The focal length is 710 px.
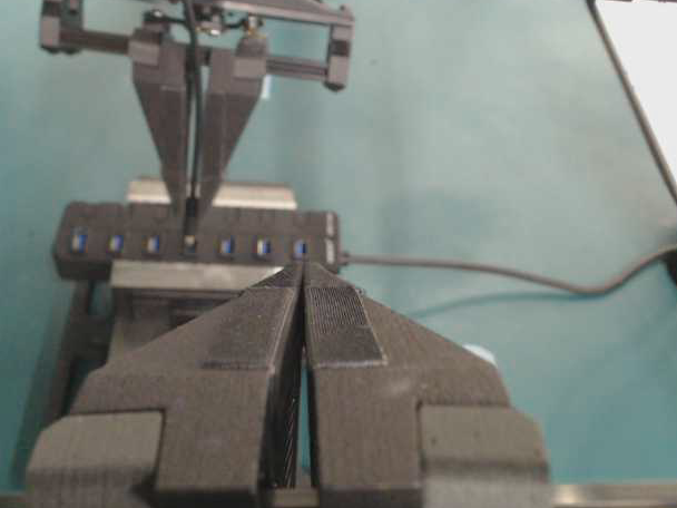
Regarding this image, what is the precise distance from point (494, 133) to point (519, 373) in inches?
8.43

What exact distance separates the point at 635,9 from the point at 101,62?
0.507 m

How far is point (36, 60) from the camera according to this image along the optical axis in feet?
1.825

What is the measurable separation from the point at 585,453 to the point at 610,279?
132 millimetres

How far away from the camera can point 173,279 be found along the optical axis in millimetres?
381

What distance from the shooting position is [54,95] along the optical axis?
534 mm

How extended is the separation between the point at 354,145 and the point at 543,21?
26.2cm

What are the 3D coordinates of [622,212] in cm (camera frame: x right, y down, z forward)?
(20.7, -3.0, 51.9)

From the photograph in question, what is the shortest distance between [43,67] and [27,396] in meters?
0.288

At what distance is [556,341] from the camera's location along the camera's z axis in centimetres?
44.2

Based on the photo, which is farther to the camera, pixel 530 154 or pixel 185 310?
pixel 530 154

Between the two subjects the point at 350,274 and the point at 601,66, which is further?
the point at 601,66

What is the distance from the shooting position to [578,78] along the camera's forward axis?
61.5 cm

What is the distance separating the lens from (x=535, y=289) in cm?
46.6

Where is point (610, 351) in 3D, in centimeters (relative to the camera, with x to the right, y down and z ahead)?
(16.9, 6.0, 44.2)

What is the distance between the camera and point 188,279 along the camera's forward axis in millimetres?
382

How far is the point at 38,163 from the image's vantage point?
1.604 ft

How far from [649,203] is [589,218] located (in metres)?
0.055

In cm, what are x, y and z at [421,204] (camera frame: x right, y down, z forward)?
(5.9, -3.5, 50.3)

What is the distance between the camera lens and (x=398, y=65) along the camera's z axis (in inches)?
23.61
